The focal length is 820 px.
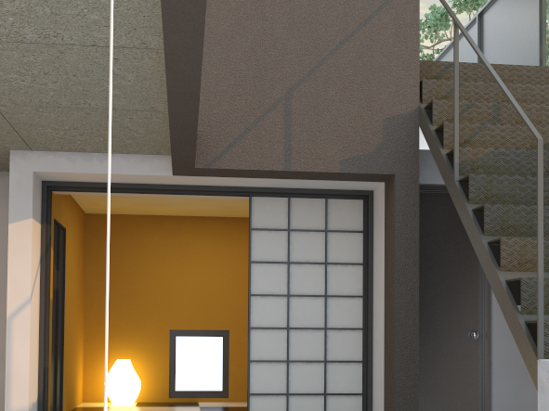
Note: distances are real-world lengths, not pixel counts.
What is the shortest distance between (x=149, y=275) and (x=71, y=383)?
160 cm

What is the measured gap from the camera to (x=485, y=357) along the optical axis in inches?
242

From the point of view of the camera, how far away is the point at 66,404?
7.51m

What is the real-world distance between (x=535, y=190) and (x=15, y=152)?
355cm

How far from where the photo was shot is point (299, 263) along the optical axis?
6.50 m

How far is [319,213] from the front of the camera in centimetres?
658

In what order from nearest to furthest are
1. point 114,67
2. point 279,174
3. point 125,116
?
point 114,67, point 125,116, point 279,174

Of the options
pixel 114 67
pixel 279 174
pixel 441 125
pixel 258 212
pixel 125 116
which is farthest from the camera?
pixel 258 212

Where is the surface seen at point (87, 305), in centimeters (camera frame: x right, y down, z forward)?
(-203, 109, 889)

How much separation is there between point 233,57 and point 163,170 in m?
0.94

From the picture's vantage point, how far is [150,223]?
9107 mm

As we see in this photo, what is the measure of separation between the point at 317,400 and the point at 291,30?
9.17 feet

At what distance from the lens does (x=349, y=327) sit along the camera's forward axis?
6.47 m

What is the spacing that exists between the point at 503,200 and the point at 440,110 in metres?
1.05

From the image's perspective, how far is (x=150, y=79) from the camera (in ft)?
14.0

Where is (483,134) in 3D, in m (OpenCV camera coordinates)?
(1.38, -0.47, 5.50)

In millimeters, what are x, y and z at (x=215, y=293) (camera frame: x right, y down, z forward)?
(-651, 979, 9065)

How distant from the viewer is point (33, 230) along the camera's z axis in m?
5.93

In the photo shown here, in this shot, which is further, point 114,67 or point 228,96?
point 228,96

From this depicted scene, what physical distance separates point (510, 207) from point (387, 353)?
5.55ft

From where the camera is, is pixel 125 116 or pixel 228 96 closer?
pixel 125 116

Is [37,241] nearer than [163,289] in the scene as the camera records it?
Yes

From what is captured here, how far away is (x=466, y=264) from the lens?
6277 mm
